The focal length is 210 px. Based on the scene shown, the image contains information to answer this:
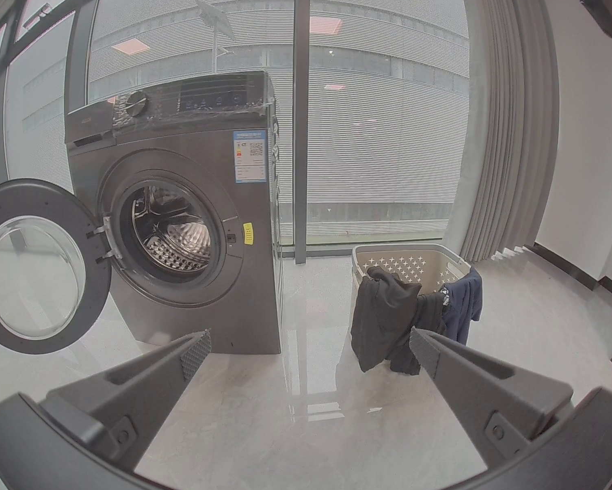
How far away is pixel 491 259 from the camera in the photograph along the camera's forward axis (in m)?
1.275

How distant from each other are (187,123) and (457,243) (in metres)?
1.504

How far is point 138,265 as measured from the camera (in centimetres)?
51.9

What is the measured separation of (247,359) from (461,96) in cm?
186.6

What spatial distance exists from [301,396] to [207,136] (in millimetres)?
743

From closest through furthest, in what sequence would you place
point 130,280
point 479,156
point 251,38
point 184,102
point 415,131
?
point 184,102 → point 130,280 → point 251,38 → point 479,156 → point 415,131

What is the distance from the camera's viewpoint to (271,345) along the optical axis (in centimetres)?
67.2

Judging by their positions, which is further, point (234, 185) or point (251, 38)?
point (251, 38)

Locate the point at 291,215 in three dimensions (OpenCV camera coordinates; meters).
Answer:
(-0.088, -0.178, 1.249)

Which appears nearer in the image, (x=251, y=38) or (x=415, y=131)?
(x=251, y=38)

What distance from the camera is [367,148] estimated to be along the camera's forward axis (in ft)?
3.753

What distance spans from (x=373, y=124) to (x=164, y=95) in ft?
3.583

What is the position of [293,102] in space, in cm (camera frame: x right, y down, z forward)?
(-6.5, -69.4, 89.6)

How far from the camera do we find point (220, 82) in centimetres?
33.2

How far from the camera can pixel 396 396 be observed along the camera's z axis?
21.70 inches

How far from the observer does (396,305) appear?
47.1 centimetres

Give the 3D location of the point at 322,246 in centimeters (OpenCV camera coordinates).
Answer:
(10.6, 0.7, 137.7)

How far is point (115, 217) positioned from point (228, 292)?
37.7cm

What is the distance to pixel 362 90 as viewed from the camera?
98.0 centimetres

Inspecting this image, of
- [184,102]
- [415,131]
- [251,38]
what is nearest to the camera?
[184,102]

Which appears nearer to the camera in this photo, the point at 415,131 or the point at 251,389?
the point at 251,389

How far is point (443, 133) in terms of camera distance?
1.110 meters

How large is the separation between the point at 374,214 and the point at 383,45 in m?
1.052
